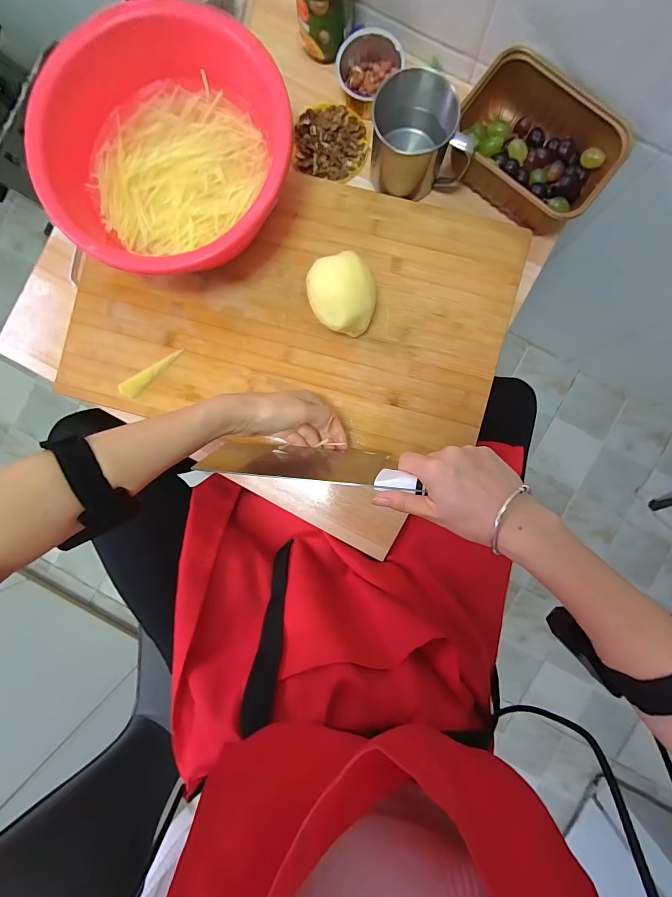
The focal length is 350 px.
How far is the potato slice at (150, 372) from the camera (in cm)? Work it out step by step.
Edge pixels: (117, 389), (182, 352)
Physical size ≈ 9.3 cm
Size in pixels = √((182 - 117)² + (389 - 352)²) = 75 px
Depth = focal length × physical size / size in pixels = 350 × 9.3 / 75 = 43.4 cm
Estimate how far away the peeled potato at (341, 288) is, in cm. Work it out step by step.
Edge pixels: (348, 250), (349, 337)
Physical size ≈ 9.9 cm
Size in pixels = √((349 - 348)² + (337 - 250)²) = 87 px
Depth = focal length × physical size / size in pixels = 350 × 9.9 / 87 = 39.8 cm
